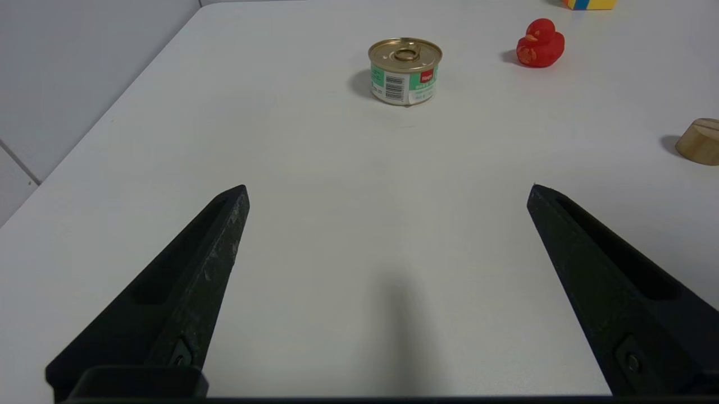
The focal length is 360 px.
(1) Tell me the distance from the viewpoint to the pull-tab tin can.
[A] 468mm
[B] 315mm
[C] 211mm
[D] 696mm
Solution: B
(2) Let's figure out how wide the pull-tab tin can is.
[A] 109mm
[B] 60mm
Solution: B
